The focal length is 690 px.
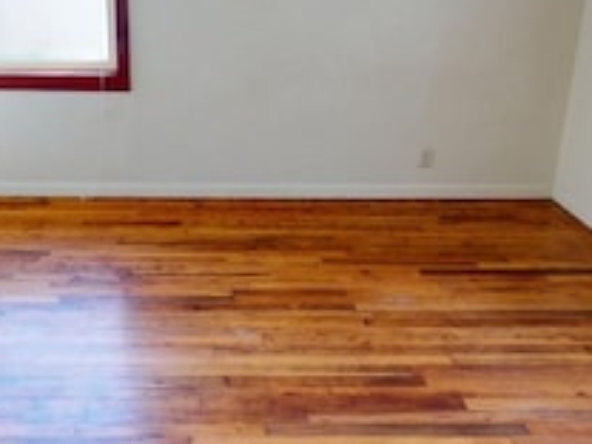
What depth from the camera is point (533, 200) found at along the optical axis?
399 centimetres

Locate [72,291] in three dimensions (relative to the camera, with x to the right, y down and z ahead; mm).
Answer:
(-935, 274, 2784)

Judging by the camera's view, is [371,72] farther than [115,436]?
Yes

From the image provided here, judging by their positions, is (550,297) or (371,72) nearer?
(550,297)

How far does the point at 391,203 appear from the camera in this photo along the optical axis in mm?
3864

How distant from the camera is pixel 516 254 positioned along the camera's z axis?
3.37 m

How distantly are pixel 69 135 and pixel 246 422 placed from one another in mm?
2029

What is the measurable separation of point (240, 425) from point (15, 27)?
238cm

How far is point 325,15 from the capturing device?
3.44 metres

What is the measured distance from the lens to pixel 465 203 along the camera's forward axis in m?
3.91

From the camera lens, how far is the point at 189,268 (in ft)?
9.95

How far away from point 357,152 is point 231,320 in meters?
1.45

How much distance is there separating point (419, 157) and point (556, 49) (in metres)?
0.88

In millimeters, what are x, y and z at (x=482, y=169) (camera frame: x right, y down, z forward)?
(988, -319, 3916)

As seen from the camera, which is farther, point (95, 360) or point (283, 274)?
point (283, 274)

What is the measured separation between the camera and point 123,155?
3629 mm

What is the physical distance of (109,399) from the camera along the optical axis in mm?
2212

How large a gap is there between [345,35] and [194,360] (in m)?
1.88

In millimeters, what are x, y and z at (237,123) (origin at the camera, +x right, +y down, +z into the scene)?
(-334, -544, 3631)

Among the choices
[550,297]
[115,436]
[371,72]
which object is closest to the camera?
[115,436]

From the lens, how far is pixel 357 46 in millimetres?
3528

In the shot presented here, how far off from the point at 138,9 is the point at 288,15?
2.52 feet

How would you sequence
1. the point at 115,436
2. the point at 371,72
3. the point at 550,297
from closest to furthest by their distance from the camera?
the point at 115,436 < the point at 550,297 < the point at 371,72
